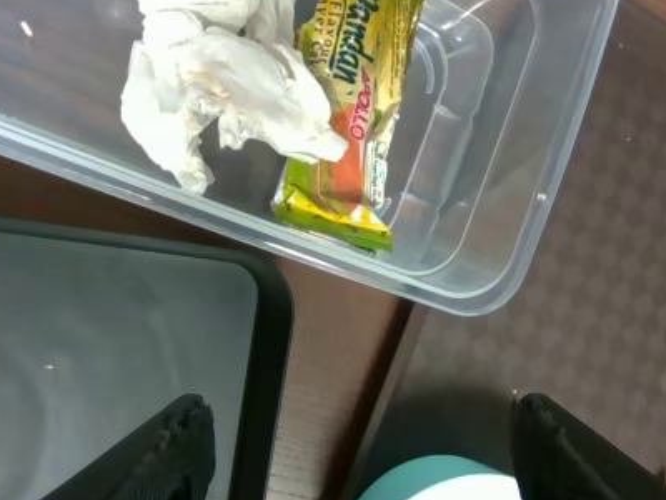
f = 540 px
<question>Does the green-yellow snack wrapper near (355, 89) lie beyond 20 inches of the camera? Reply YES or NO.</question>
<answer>NO</answer>
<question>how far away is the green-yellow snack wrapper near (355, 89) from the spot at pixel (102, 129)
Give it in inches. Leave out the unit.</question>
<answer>4.3</answer>
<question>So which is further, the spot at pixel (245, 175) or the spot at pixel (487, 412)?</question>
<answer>spot at pixel (487, 412)</answer>
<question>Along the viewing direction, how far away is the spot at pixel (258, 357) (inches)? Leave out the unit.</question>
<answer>10.0</answer>
